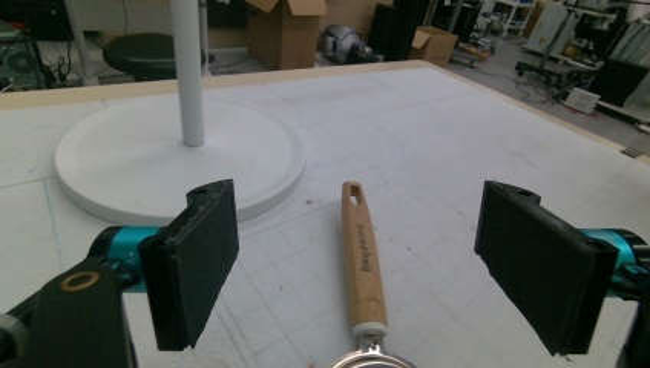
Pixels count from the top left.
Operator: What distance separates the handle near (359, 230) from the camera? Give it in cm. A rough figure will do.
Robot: That's 23 centimetres.
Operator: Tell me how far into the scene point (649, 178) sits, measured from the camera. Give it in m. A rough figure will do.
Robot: It's 0.43 metres away.
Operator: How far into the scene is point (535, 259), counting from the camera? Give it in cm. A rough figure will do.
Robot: Roughly 8 centimetres from the viewpoint.
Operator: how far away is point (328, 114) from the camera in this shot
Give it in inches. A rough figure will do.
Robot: 17 inches, roughly.
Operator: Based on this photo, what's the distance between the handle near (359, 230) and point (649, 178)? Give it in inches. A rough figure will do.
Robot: It's about 18 inches.
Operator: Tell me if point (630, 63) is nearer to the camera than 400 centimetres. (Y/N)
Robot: Y
